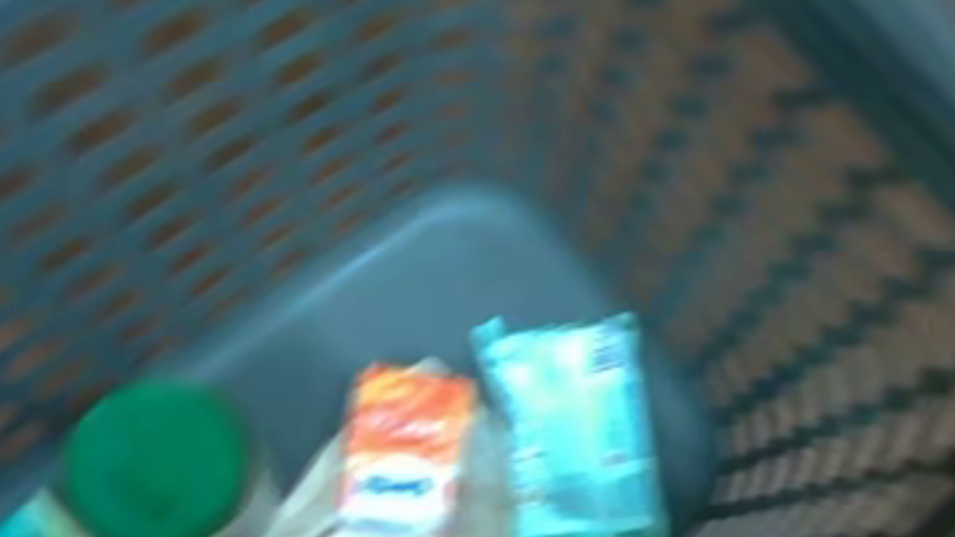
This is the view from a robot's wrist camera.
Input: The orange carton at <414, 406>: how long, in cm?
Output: 7.6 cm.
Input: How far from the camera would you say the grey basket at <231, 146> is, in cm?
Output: 33.3 cm.
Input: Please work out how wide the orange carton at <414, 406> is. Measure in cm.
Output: 5.3 cm.
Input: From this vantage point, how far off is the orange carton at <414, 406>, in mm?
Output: 405 mm.
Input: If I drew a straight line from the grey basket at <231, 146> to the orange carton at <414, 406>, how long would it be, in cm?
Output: 13.7 cm.
